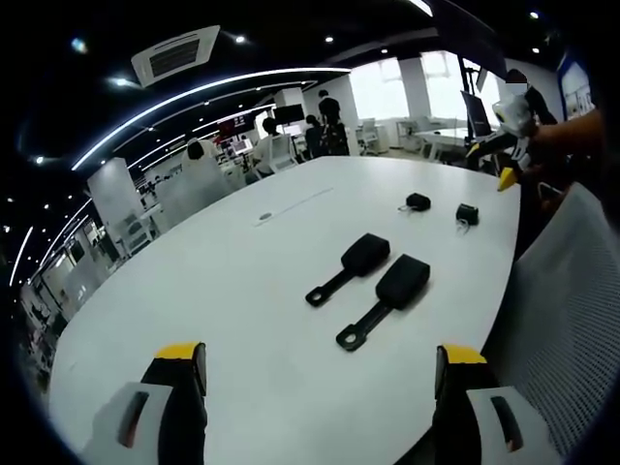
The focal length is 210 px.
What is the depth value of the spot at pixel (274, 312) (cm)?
I'd say 29.0 centimeters.
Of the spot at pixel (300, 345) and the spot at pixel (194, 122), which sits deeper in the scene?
Probably the spot at pixel (194, 122).
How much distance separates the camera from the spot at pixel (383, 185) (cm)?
It's about 59.4 centimeters away.
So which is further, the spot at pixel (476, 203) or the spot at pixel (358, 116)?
I'd go with the spot at pixel (358, 116).
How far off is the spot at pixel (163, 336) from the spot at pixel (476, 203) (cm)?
They're about 75.3 centimeters apart.
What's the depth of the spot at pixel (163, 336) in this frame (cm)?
About 28.0 centimeters.
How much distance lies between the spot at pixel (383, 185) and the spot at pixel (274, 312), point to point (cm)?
Straight line: 49.4 centimeters.
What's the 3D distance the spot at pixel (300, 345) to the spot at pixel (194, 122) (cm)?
About 667.5 centimeters.
